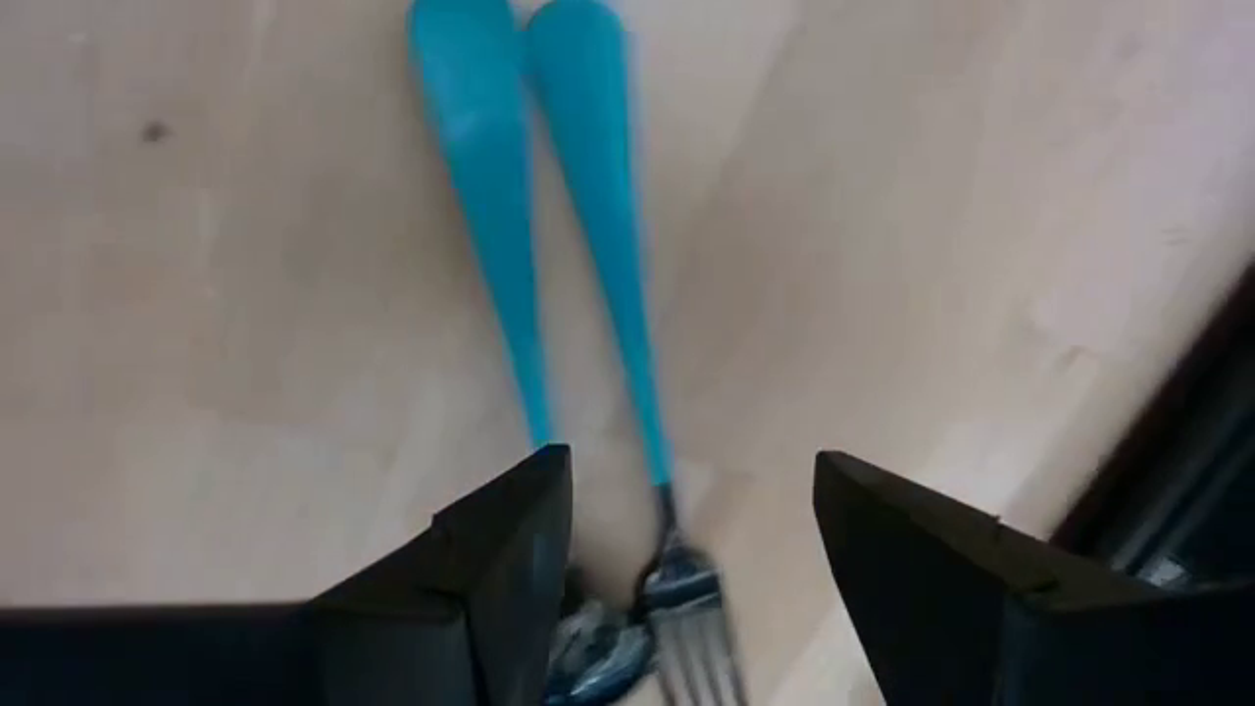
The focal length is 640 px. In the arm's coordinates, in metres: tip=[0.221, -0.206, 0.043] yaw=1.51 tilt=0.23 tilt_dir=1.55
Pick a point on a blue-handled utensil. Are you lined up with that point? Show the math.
Blue-handled utensil: at (577, 40)
Where the gripper would land: (630, 365)
Offset right in the image ~ -0.011 m
Offset up in the image ~ 0.070 m
Image right, in the arm's axes = (cos(yaw), sin(yaw)) = (cos(1.51), sin(1.51)) = (0.061, 0.998)
Image up, in the arm's axes = (-sin(yaw), cos(yaw)) = (-0.998, 0.061)
Move = offset right * image right + offset up * image up = -0.011 * (0.061, 0.998) + 0.070 * (-0.998, 0.061) = (-0.071, -0.007) m
New position = tip + move = (0.221, -0.206) + (-0.071, -0.007) = (0.150, -0.213) m
Length of the move = sqrt((-0.071)**2 + (-0.007)**2) = 0.071 m
Lined up (within 0.02 m)? 0.071 >= 0.02, so no
